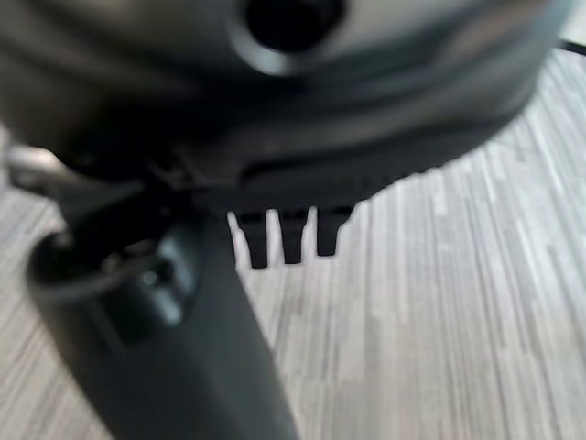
<question>What's the depth to point (196, 208)? (in meters)</question>
<answer>roughly 0.068 metres</answer>
<question>Work out whether point (67, 221) or point (282, 219) is the more distant one.</question>
<answer>point (282, 219)</answer>
<question>Depth of point (26, 169) from the viewer? (in meters)</question>
<answer>roughly 0.055 metres</answer>
<question>How far does point (481, 252) lie from the point of view of this shot? (in meters)</question>
<answer>roughly 0.661 metres</answer>
<question>When you look at this picture and think about how far things are from the camera, which would you say is nearer, point (578, 206) or point (16, 198)?</question>
<answer>point (16, 198)</answer>
